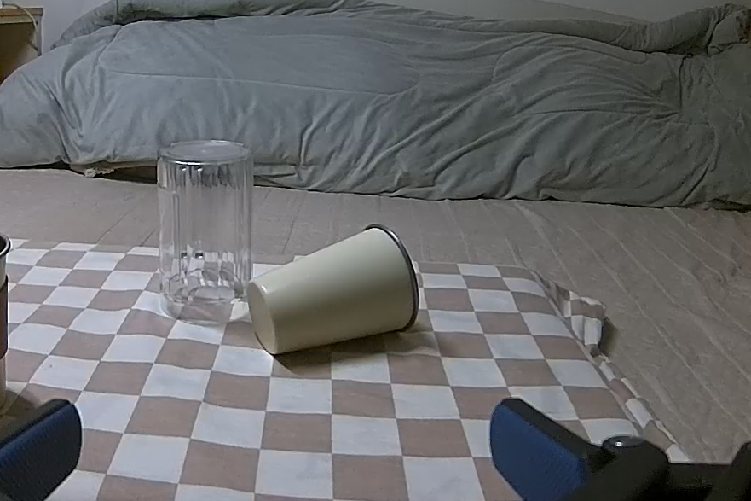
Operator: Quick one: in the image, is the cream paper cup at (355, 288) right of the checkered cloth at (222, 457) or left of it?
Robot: right
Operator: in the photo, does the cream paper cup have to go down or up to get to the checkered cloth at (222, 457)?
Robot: down
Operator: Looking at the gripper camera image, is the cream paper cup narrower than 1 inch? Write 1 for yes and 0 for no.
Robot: 0
